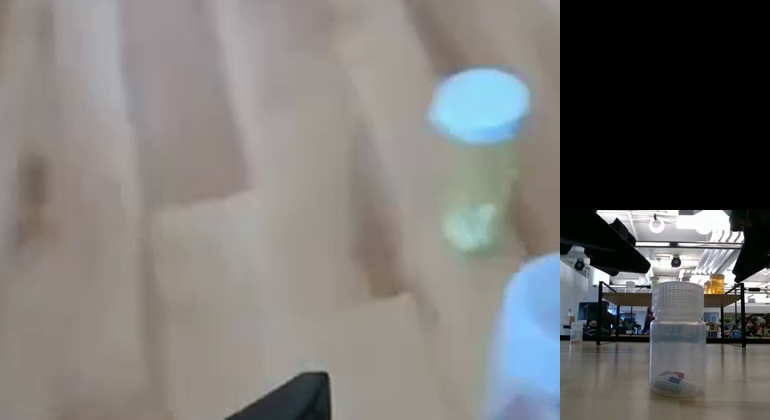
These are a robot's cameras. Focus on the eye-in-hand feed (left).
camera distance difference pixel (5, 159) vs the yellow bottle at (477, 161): 11 centimetres
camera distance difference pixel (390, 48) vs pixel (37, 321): 7 centimetres
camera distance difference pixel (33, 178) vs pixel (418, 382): 9 centimetres
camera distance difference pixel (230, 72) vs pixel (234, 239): 7 centimetres
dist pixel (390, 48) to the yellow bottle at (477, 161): 13 centimetres
